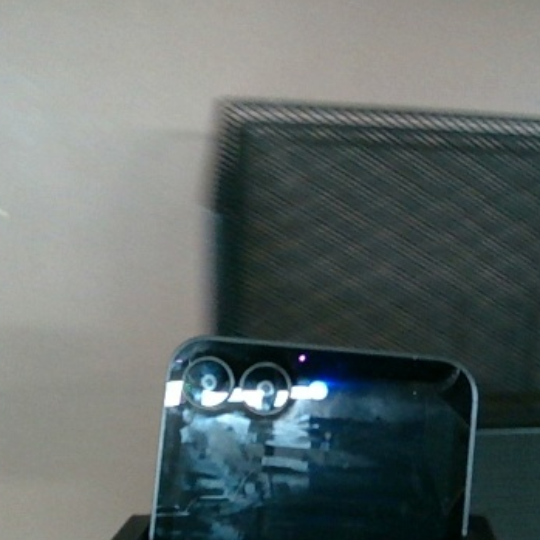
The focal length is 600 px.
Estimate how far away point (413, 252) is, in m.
0.372
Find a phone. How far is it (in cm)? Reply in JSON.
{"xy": [314, 464], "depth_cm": 14.0}
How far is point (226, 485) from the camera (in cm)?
14.0
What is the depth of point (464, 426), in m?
0.141
